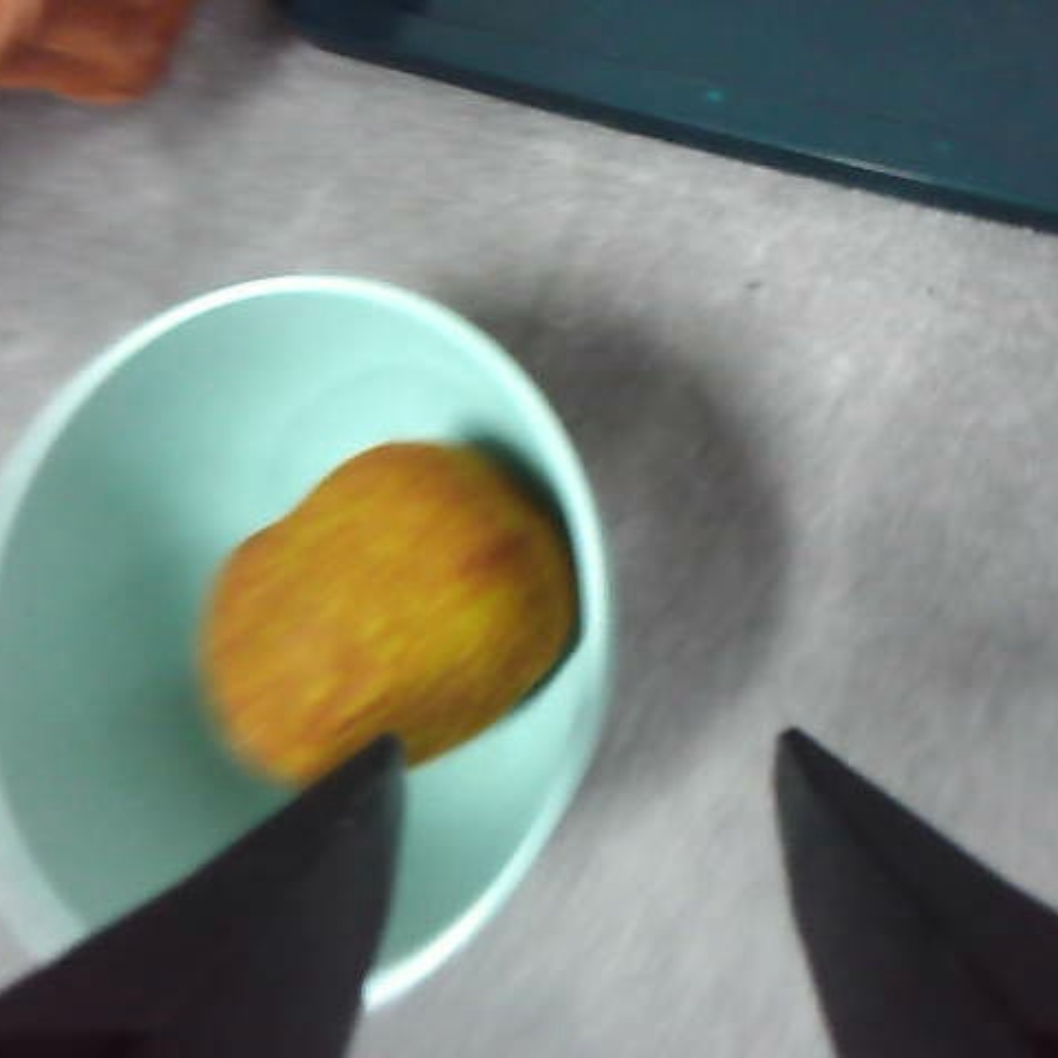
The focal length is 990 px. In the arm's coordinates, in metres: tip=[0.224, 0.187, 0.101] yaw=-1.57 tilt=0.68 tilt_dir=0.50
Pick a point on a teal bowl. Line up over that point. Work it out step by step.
Teal bowl: at (93, 781)
Going straight down, the gripper lands at: (726, 759)
Gap right in the image ≈ -0.107 m
Gap up in the image ≈ -0.006 m
Image right, in the arm's axes = (cos(yaw), sin(yaw)) = (cos(-1.57), sin(-1.57)) = (0.001, -1.000)
Image up, in the arm's axes = (-sin(yaw), cos(yaw)) = (1.000, 0.001)
Move = gap right × image right + gap up × image up = -0.107 × (0.001, -1.000) + (-0.006) × (1.000, 0.001) = (-0.006, 0.107) m
New position = tip + move = (0.224, 0.187) + (-0.006, 0.107) = (0.218, 0.294) m
Length of the move = √((-0.006)² + 0.107²) = 0.107 m
Lined up already (within 0.02 m)? 0.107 ≥ 0.02, so no
